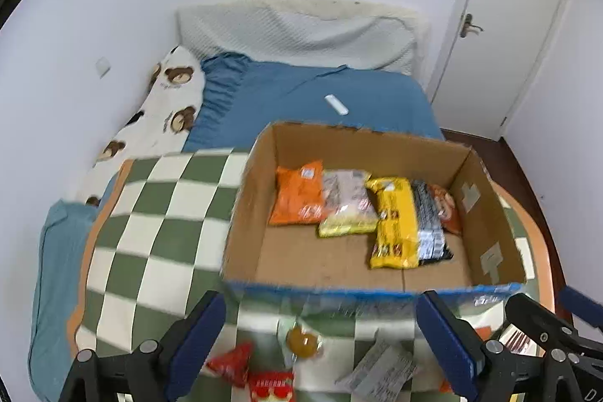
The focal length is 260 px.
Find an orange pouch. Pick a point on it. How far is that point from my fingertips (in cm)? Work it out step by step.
Where the fingertips would meet: at (315, 286), depth: about 13.1 cm
Orange pouch: at (300, 203), depth: about 35.7 cm
Forward = object depth - fingertip depth = 35.7 - 13.1 = 22.6 cm
Right of the fingertips: about -2.2 cm
Down from the fingertips: about -5.8 cm
Distance = sqrt(forward^2 + right^2 + down^2) = sqrt(22.6^2 + (-2.2)^2 + (-5.8)^2) = 23.4 cm
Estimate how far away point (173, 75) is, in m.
0.938
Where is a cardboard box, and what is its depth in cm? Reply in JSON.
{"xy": [284, 264], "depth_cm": 32.3}
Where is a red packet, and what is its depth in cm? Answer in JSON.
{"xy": [272, 394], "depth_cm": 24.7}
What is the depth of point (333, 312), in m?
0.277
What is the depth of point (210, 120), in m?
1.011
